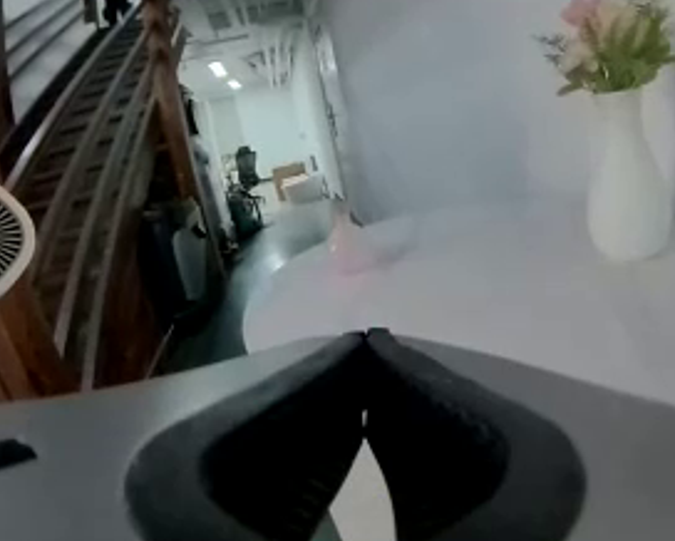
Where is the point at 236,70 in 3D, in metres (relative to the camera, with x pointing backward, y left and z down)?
(-3.576, 1.143, -2.085)

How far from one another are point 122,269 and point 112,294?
6.63 inches

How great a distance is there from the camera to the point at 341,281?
22.21 inches

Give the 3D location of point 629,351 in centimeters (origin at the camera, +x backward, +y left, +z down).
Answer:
(-27.4, -23.8, 8.4)

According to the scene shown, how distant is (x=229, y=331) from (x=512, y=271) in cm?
185.1

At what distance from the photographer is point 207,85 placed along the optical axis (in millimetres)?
3608

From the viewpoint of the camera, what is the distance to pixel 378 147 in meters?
1.978

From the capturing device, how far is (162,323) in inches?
75.22

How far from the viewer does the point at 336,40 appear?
2.217 meters

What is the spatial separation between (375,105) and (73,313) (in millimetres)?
1601

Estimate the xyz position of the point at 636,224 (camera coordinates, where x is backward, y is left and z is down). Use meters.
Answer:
(-0.345, -0.329, -0.029)

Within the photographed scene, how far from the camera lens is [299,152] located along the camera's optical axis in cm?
408.8

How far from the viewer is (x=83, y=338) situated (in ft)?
3.787

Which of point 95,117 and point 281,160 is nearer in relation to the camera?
point 95,117

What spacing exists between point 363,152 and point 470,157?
1.444 m

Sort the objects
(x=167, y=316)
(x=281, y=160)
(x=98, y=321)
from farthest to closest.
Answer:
(x=281, y=160), (x=167, y=316), (x=98, y=321)

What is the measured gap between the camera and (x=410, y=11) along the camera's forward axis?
40.48 inches

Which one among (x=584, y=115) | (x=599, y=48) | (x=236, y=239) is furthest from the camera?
(x=236, y=239)

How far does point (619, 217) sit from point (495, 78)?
1.831 ft

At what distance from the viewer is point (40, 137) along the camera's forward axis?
36.31 inches

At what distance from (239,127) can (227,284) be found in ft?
6.640

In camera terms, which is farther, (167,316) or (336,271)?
(167,316)

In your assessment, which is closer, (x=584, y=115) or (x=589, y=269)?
(x=589, y=269)
